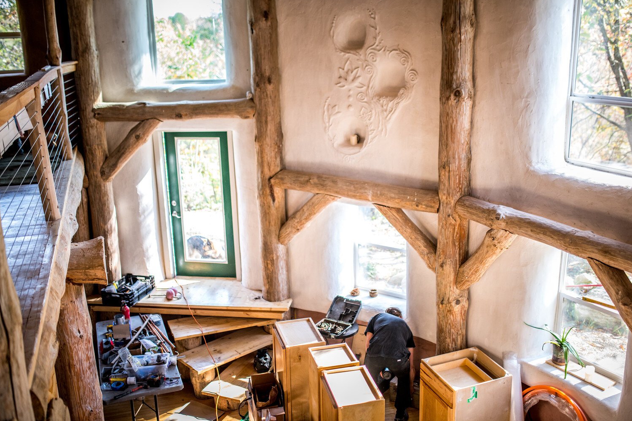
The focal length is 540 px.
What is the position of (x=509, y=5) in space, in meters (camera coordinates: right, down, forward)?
(1.60, -1.70, 4.43)

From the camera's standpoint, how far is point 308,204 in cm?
619

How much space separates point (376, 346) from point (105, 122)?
427 centimetres

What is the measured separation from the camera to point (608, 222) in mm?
3935

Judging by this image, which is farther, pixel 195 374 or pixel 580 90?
pixel 195 374

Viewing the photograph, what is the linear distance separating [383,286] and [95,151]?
12.9 feet

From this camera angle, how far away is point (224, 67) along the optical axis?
21.9 feet

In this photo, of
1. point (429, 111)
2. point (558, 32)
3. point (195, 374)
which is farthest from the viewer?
point (195, 374)

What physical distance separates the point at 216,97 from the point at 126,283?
2.63 metres

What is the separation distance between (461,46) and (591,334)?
275cm

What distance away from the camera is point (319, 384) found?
4386 millimetres

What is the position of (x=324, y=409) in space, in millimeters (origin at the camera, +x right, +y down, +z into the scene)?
(65, 1570, 4231)

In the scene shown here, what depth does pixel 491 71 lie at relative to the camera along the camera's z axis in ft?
15.3

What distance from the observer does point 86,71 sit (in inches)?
254

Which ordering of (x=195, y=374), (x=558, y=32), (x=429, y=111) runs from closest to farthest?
(x=558, y=32)
(x=429, y=111)
(x=195, y=374)

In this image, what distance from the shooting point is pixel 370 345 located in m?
5.55

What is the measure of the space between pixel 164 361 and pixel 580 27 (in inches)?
188

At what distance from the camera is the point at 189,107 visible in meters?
6.40

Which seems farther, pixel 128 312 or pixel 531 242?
pixel 128 312

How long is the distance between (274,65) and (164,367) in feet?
11.2

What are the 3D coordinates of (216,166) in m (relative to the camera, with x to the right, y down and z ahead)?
(-1.31, -0.58, 7.02)

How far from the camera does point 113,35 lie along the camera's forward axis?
654cm

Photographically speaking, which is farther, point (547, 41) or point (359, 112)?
point (359, 112)
